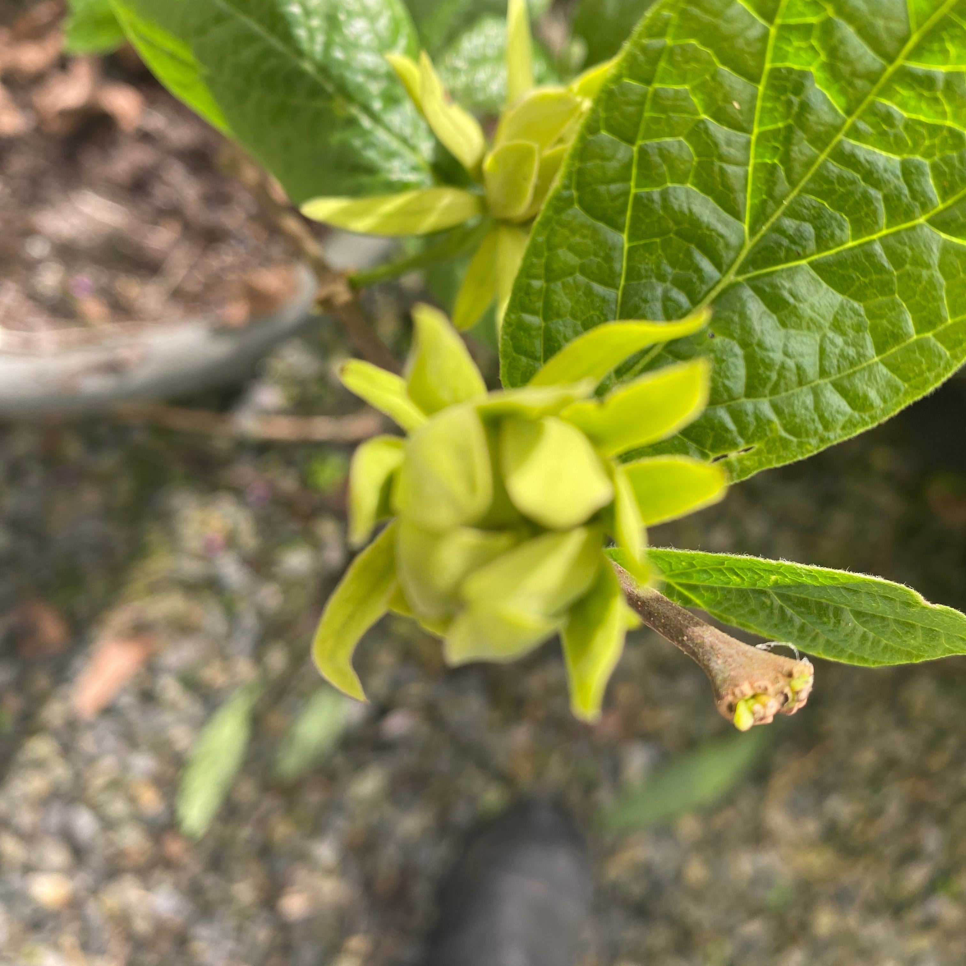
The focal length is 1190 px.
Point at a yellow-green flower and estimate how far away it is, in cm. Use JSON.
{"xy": [513, 499], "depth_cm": 11.8}
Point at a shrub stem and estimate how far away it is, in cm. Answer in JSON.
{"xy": [726, 661], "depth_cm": 13.1}
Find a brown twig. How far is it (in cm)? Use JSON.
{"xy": [256, 424], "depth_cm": 39.7}
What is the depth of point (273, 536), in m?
0.405
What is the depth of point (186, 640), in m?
0.403
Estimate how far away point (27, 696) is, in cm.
39.3
